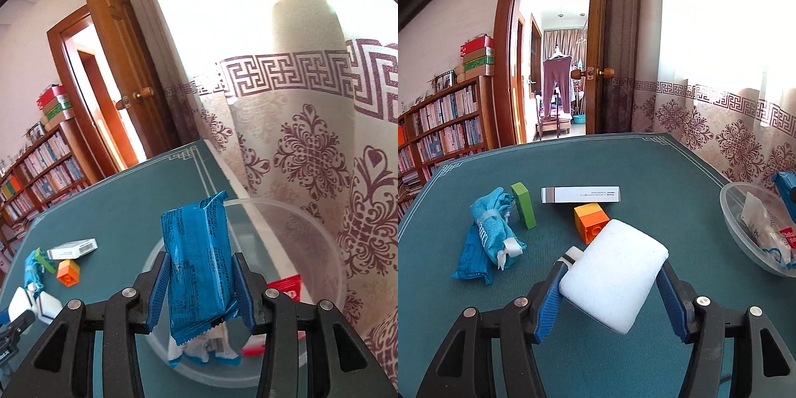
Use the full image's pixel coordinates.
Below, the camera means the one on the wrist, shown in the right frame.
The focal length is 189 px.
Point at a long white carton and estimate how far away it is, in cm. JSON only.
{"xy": [581, 195], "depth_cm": 23.6}
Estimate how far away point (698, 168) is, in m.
0.410
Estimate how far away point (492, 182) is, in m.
0.328
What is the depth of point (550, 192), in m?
0.232
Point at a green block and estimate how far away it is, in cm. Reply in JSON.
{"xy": [523, 205], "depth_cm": 21.6}
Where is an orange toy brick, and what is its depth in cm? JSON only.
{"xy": [589, 222], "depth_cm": 21.8}
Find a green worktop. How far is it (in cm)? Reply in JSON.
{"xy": [658, 171], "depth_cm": 38.3}
